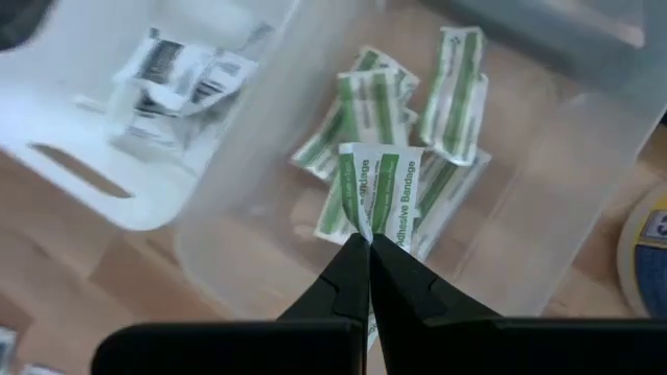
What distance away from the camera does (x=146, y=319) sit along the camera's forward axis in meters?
0.227

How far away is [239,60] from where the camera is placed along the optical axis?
212mm

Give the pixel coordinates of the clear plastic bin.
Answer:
(543, 226)

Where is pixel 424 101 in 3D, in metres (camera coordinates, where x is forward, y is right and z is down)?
(0.200, 0.054, -0.051)

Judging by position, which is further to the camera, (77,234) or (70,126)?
(77,234)

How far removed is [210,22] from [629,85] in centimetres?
24.4

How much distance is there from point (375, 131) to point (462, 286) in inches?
4.12

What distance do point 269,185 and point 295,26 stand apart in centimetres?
10.5

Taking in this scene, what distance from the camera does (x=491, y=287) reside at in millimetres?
195

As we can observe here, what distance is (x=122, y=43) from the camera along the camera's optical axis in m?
0.224

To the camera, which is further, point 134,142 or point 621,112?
point 134,142

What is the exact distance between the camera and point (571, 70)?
0.178 m

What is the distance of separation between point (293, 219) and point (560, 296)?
0.163 meters

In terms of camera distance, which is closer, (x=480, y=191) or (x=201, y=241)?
(x=480, y=191)

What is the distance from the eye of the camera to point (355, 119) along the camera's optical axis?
195mm

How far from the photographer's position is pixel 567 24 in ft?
0.523

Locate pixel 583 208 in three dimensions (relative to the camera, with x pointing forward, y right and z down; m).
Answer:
(0.187, 0.142, 0.012)

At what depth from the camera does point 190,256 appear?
22.5 cm
